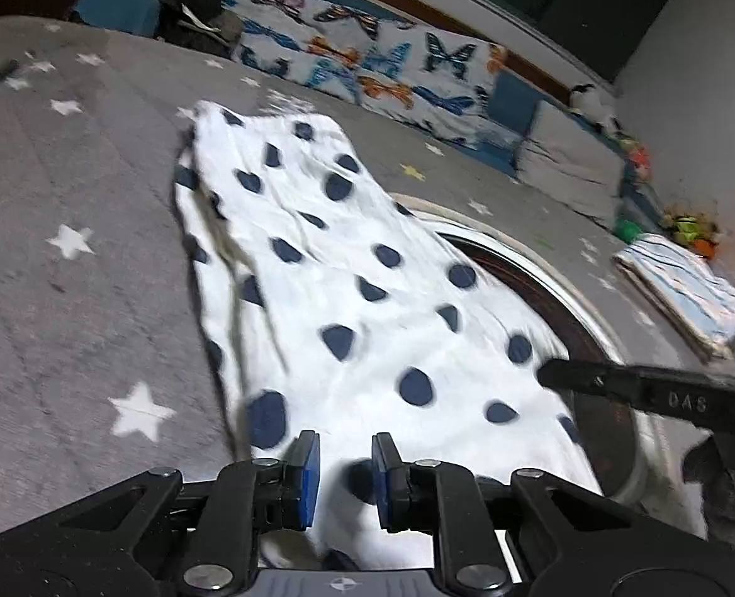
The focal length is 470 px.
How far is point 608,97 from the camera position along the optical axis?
98.49 inches

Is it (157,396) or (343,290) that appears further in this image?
(343,290)

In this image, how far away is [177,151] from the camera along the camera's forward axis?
0.897ft

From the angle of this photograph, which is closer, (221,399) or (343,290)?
(221,399)

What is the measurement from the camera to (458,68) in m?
1.69

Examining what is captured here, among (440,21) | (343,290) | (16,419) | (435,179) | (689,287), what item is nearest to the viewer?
(16,419)

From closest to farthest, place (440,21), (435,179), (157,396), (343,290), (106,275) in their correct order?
(157,396), (106,275), (343,290), (435,179), (440,21)

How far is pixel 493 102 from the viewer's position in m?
1.86

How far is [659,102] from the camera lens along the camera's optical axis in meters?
2.15

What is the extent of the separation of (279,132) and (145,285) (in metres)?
0.17

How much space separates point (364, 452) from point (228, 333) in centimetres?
7.2

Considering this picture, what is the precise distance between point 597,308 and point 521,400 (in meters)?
0.23

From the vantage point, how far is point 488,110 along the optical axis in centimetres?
187.3

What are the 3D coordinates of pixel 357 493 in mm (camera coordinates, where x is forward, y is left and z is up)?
(150, 3, -66)

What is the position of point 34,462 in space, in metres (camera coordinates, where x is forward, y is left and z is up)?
(0.112, 0.103, -0.049)

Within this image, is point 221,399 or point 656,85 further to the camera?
point 656,85

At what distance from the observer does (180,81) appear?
35.7 cm

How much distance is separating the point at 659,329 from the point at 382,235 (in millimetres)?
378

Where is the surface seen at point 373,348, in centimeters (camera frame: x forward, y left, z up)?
(21.0, -0.3, -2.3)

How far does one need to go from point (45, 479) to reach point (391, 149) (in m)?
0.41

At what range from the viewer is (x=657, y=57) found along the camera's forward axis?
7.171 ft

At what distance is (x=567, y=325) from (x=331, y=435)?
0.858 feet

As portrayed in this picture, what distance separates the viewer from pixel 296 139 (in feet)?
1.03
